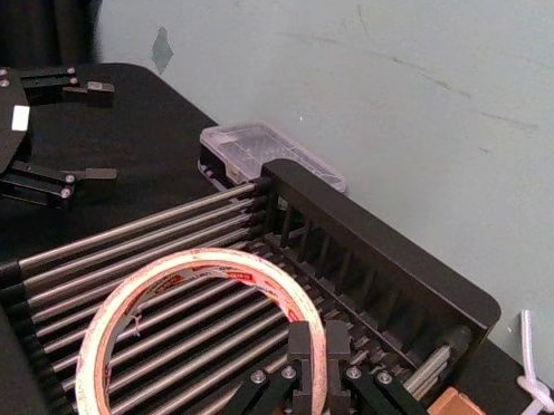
What's the range from the camera to pixel (x=37, y=346)?
a. 555mm
b. 1064mm
c. 289mm
=> c
Depth reading at pixel (x=325, y=268)?
a. 167mm
b. 1708mm
c. 363mm
d. 787mm
=> c
Which of pixel (x=82, y=141) and pixel (x=384, y=308) is the camera farther from?
a. pixel (x=82, y=141)
b. pixel (x=384, y=308)
=> a
Which has the larger depth value, pixel (x=113, y=40) or pixel (x=177, y=185)?
a. pixel (x=177, y=185)
b. pixel (x=113, y=40)
=> b
